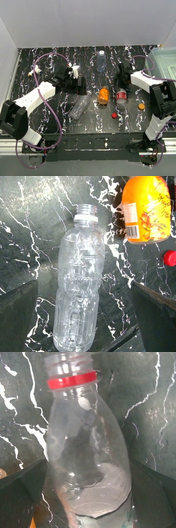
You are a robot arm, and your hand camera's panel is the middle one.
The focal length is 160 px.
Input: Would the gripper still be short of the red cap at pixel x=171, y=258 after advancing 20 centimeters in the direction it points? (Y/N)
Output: N
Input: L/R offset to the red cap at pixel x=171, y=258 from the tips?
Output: Right by 17.3 centimeters
